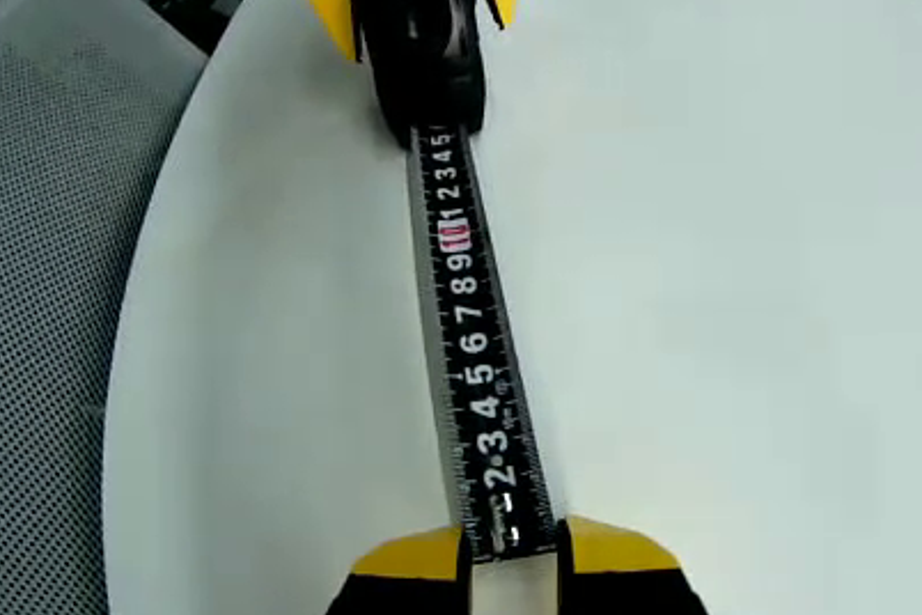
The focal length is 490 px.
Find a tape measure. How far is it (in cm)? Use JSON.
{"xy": [489, 441], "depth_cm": 12.6}
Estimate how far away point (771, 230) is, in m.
0.174
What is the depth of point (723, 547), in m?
0.121
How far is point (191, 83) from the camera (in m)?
0.264
